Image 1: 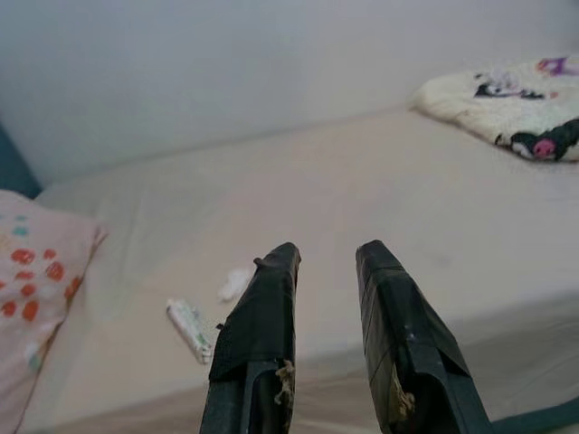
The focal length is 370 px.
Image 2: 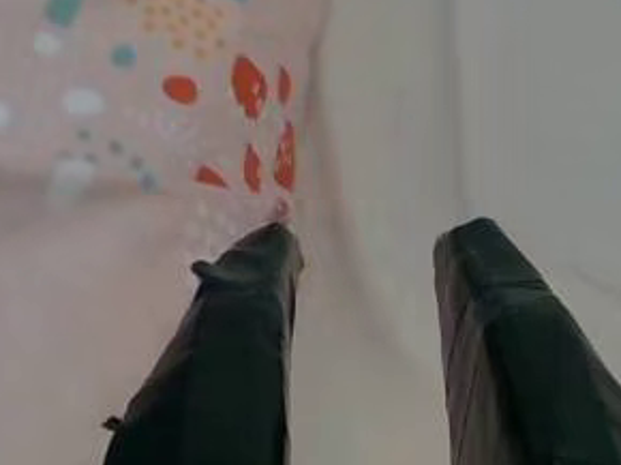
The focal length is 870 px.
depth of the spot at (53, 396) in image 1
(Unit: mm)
517 millimetres.

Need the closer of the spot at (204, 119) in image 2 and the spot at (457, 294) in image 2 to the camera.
The spot at (457, 294) in image 2.

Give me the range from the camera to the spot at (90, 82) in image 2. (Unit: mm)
406 millimetres.

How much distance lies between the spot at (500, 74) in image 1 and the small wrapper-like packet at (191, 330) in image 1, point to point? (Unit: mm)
1165 millimetres.

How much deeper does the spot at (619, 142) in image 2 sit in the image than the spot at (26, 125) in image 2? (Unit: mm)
114 millimetres.

